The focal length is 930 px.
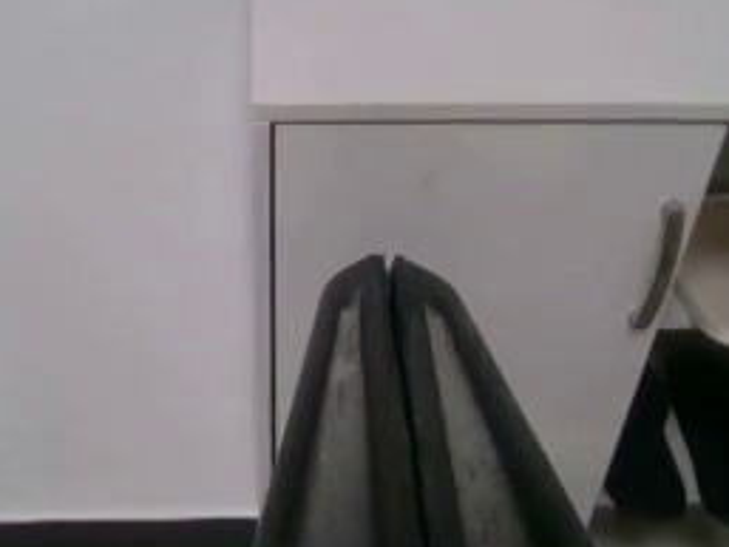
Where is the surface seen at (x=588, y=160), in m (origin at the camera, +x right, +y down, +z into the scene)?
(0.114, -0.057, 0.489)

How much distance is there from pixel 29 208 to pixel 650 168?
51.3 cm

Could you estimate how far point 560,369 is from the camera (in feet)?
1.917

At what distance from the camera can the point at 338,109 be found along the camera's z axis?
1.479ft

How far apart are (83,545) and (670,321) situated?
2.367 feet

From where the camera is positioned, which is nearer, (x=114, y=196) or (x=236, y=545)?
(x=114, y=196)

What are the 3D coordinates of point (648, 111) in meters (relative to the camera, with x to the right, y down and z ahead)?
(0.140, -0.079, 0.477)

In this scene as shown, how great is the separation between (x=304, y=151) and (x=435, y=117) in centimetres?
6.5

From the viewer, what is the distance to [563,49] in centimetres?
51.0

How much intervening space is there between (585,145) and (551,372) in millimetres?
162

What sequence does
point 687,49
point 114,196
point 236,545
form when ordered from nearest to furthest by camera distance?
point 687,49 → point 114,196 → point 236,545

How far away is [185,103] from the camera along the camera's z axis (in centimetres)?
73.5

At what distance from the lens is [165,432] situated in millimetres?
965

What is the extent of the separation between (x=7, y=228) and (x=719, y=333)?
56.9 centimetres

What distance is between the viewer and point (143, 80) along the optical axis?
0.720 m

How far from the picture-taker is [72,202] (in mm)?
778

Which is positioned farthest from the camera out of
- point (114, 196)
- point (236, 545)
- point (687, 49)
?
point (236, 545)

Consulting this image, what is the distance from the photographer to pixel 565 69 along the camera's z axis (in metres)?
0.492

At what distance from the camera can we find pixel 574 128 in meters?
0.477

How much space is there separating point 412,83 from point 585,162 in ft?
0.325

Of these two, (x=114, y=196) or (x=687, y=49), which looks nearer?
(x=687, y=49)

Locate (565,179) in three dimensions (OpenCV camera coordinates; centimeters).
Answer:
(10.4, -4.8, 49.5)
